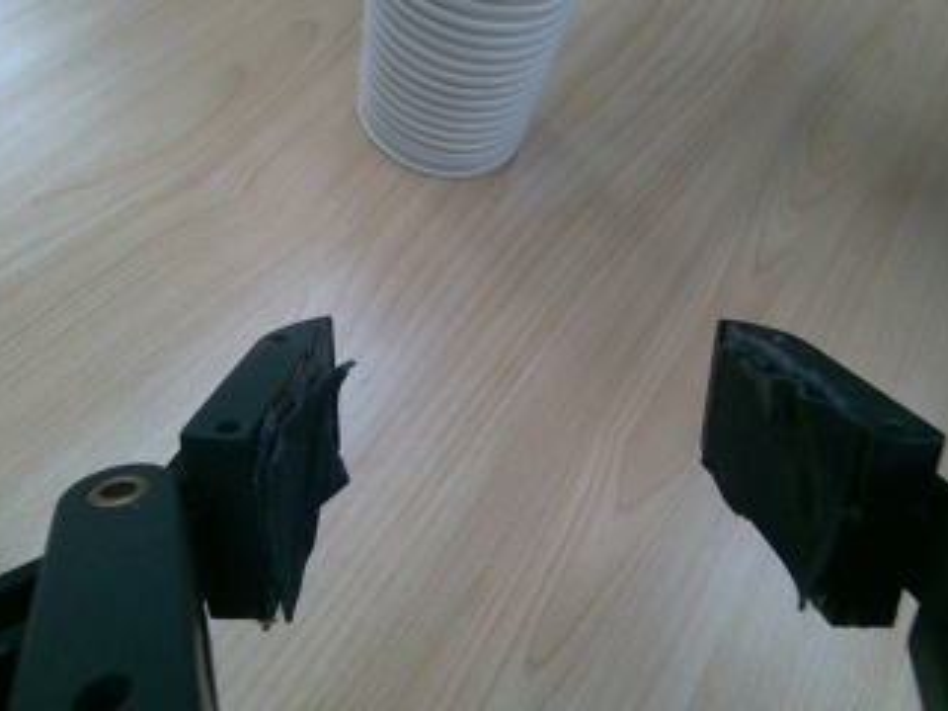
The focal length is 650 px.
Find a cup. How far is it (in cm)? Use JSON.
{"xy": [457, 63], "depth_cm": 21.8}
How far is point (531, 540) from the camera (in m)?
0.206
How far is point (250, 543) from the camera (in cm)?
7.2
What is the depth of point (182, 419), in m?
0.200
